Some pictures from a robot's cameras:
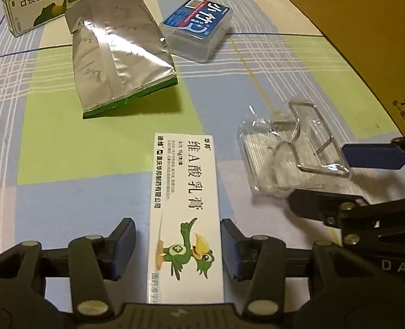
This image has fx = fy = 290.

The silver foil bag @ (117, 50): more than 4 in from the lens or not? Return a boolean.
true

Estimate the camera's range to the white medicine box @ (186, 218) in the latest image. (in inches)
5.9 in from the camera.

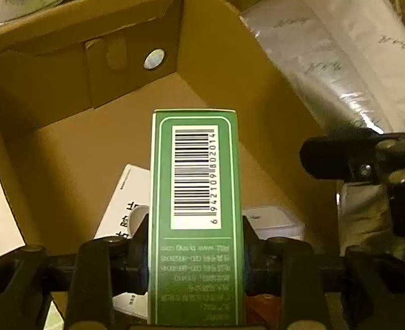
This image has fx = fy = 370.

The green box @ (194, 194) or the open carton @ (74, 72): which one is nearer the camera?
The green box is closer.

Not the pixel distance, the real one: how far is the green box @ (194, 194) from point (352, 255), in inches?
Approximately 2.1 in.

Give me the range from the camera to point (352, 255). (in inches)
Somewhere near 3.7 in.

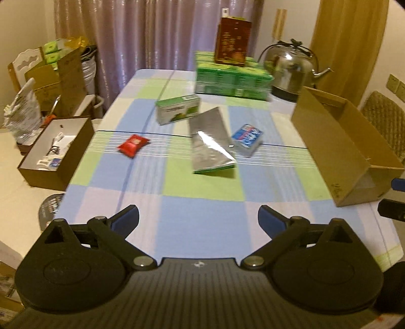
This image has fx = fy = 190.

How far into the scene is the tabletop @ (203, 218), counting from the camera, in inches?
Somewhere near 11.4 in.

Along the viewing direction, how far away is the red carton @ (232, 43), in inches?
20.0 in or so.

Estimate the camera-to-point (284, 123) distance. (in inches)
Depth: 20.5 in.

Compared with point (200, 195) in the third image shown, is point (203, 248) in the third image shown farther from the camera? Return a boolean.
false

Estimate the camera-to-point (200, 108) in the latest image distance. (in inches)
Its depth is about 20.5 in.

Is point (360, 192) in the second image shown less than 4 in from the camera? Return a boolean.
false

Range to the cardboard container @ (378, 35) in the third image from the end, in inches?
Its depth is about 10.0 in.

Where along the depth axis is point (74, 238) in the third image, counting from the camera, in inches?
About 2.6 in.

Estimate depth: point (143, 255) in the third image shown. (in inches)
Approximately 2.5 in.

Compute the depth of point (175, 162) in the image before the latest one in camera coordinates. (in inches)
Estimated at 4.9 in.

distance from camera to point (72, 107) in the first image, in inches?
That's 8.5 in.

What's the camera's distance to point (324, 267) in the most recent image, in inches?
Around 1.9 in.

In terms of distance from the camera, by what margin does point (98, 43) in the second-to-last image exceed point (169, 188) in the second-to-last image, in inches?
Roughly 7.2 in.

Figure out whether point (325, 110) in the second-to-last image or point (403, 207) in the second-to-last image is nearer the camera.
Pretty sure it's point (403, 207) in the second-to-last image.

